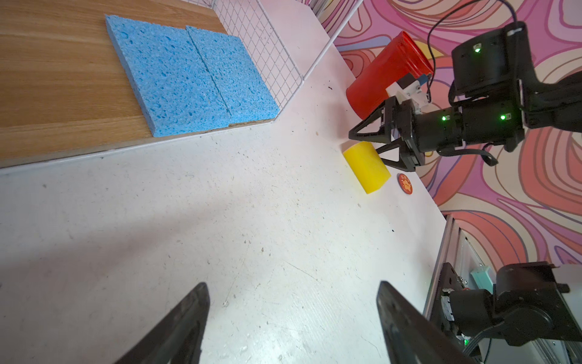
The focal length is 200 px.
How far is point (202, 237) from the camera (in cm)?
18.4
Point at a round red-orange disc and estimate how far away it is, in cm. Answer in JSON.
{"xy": [405, 183], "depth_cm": 47.2}
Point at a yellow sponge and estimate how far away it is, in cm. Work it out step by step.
Location: (370, 171)
Endpoints: (354, 174), (380, 158)
Size in the image = sqrt((380 - 354)^2 + (174 - 158)^2) = 31 px
Real size: about 5.2 cm
Distance from the camera = focal length * real size / size in the image = 200 * 5.2 / 31 = 33.5 cm
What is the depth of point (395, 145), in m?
0.35
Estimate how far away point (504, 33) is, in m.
0.22
